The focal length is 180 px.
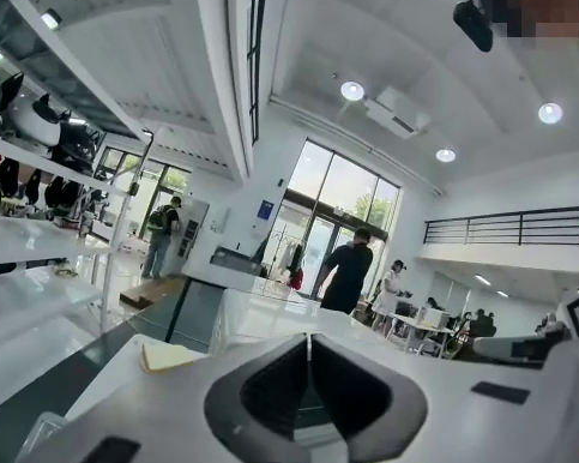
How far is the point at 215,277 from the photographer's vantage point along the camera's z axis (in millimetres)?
1563

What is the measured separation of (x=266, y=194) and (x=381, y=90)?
3879 millimetres

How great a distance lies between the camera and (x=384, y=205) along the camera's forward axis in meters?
5.217

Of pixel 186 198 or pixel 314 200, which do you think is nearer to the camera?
pixel 186 198

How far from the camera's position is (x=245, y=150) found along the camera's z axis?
3.360 metres

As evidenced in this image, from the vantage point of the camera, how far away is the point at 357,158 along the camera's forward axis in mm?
4985

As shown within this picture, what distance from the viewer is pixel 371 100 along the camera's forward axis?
11.971 feet

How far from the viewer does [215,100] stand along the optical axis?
172.2cm

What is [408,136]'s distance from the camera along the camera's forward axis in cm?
404.4

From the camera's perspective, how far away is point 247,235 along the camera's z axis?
4376 mm

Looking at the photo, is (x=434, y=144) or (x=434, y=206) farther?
(x=434, y=206)

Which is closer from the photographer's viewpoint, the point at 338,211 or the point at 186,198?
the point at 186,198

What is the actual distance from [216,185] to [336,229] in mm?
3377

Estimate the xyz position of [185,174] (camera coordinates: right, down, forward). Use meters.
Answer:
(-2.777, -1.532, 4.462)

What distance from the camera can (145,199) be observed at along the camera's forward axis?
418.5 cm

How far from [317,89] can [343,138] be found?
61.58 inches

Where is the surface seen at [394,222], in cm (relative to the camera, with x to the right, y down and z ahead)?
(316.3, -30.7, 493.2)

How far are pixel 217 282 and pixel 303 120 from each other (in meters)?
4.869

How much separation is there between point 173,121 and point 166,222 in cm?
188.9

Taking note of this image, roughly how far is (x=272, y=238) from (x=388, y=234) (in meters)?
3.444

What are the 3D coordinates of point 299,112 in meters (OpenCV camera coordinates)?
(0.209, -3.244, 4.472)
